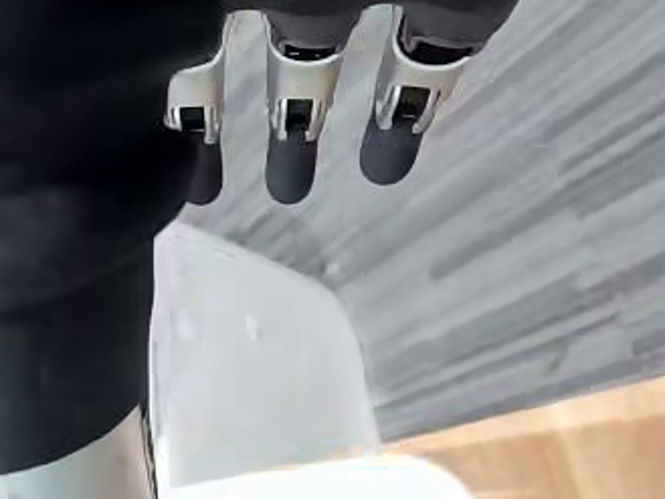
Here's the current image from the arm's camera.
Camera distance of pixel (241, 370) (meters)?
Approx. 0.848 meters.

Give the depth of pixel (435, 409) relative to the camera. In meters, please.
Approx. 0.968 meters.

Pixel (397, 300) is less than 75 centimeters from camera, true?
No.

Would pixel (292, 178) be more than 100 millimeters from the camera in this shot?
Yes.

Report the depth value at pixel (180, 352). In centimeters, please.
Approx. 78.0 centimeters.

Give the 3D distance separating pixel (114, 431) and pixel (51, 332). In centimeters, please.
Approx. 2.1 centimeters.

